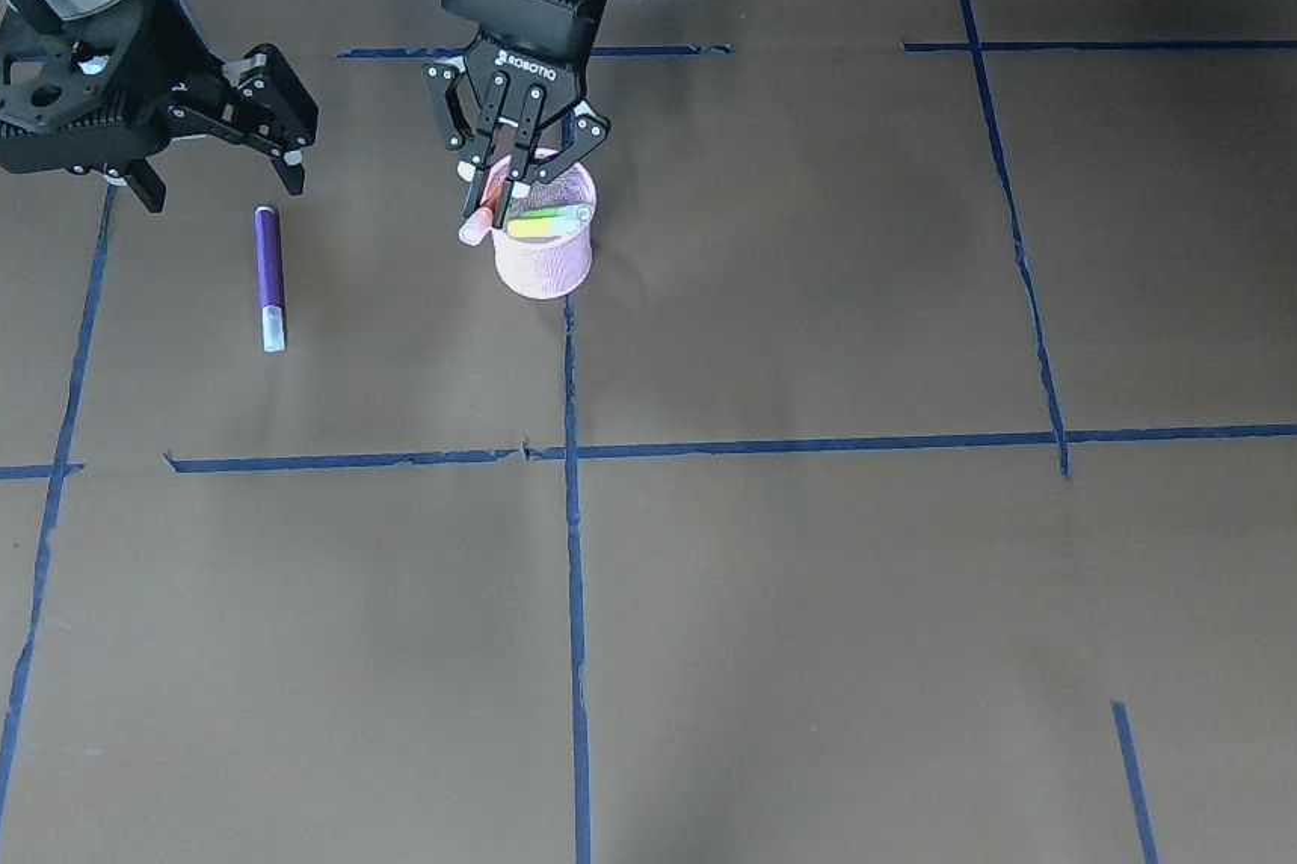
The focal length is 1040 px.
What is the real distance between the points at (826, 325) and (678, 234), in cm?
15.1
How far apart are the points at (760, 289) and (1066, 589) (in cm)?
34.1
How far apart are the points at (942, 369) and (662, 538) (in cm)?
28.0
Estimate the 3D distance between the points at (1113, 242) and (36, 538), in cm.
92.4
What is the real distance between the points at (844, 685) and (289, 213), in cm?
60.5
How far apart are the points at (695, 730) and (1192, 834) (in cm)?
35.8
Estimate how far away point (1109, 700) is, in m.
0.776
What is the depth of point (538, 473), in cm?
82.6
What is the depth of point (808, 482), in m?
0.836
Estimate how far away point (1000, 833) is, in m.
0.735
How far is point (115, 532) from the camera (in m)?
0.793
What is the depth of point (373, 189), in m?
0.927
